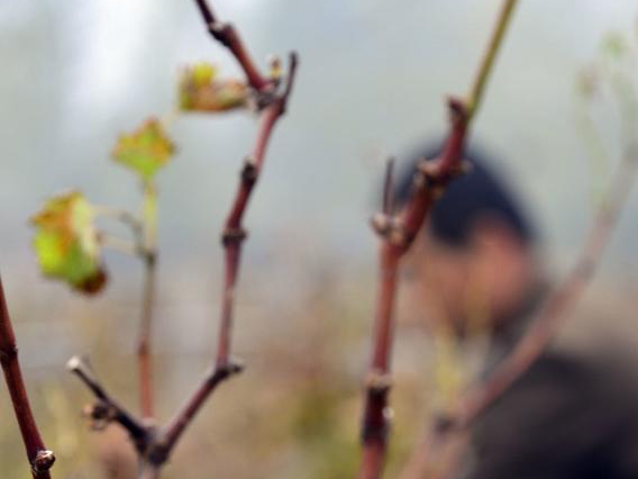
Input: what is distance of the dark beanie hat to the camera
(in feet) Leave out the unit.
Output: 8.0
